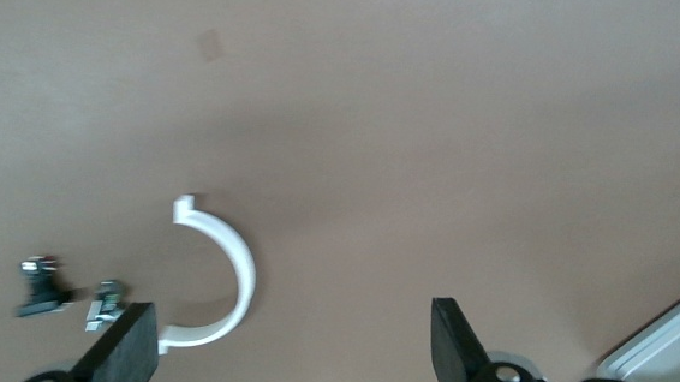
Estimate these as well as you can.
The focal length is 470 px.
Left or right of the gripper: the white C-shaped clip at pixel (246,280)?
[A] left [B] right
A
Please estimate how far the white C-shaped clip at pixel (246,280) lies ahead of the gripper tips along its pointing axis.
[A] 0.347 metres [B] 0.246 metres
A
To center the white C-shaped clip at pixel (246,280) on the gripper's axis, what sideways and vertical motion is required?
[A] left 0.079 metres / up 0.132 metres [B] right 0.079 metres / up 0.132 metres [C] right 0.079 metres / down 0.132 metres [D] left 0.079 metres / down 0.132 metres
D
